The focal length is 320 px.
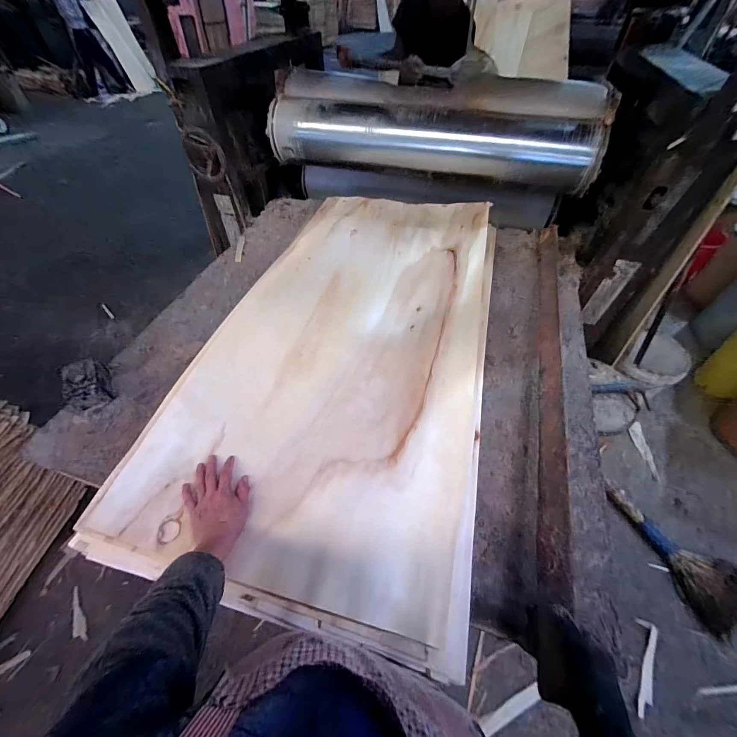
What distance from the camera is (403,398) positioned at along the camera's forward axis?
68.3 centimetres

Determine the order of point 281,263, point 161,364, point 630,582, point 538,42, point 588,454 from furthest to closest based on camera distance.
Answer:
point 538,42, point 630,582, point 281,263, point 161,364, point 588,454

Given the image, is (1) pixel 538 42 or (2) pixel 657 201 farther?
(1) pixel 538 42

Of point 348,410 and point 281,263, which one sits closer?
point 348,410

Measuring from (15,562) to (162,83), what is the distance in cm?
161.3

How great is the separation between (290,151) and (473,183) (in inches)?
26.89

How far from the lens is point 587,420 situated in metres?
0.73

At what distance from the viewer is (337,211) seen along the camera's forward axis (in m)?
1.16

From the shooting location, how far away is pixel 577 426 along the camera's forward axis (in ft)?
2.33

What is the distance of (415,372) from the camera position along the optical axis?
0.72m

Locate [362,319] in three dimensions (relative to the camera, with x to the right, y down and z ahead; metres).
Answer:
(-0.016, -0.128, 0.844)

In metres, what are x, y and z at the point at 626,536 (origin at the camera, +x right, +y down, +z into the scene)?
(0.963, 0.627, 1.202)

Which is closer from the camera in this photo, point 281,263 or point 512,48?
point 281,263

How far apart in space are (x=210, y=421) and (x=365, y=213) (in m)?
0.87

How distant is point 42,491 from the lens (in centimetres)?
114.2

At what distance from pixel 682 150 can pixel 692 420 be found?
145.6 centimetres

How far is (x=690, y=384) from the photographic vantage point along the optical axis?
1.63 m

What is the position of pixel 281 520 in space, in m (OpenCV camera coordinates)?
(-0.148, 0.257, 0.546)

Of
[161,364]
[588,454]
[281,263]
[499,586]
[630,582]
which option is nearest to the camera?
[499,586]

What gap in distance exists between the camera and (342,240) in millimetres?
1041

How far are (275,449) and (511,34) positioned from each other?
2754 millimetres

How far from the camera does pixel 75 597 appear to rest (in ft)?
3.77

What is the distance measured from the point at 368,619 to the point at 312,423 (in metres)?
0.34
